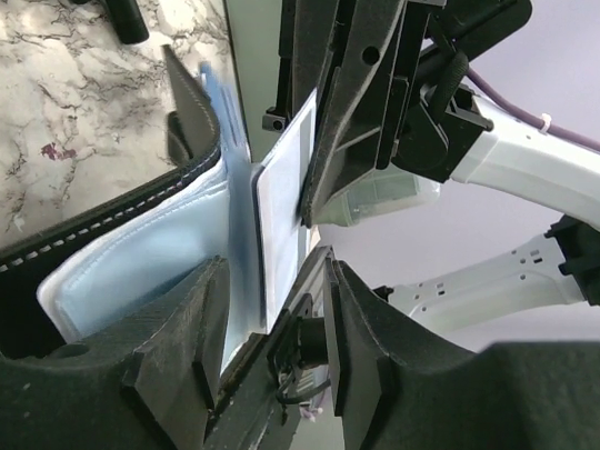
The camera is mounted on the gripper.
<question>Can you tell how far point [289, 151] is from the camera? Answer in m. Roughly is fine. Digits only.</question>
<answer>0.16</answer>
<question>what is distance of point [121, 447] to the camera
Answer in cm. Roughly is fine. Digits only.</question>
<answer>6</answer>
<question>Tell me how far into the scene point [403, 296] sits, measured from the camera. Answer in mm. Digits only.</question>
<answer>527</answer>
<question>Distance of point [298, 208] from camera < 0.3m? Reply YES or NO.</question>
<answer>YES</answer>
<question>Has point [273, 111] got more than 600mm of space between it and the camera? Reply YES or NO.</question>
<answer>NO</answer>
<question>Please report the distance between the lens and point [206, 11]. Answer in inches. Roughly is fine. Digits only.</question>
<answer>19</answer>
